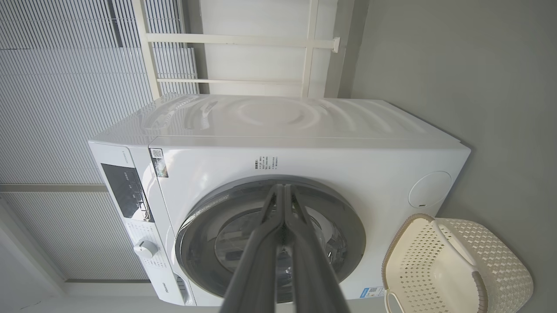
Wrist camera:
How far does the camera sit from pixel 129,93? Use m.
I'd say 1.369 meters.

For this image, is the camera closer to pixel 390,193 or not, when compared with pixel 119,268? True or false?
true

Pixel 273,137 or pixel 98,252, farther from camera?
Pixel 98,252 is more distant.

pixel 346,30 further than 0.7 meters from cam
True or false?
true

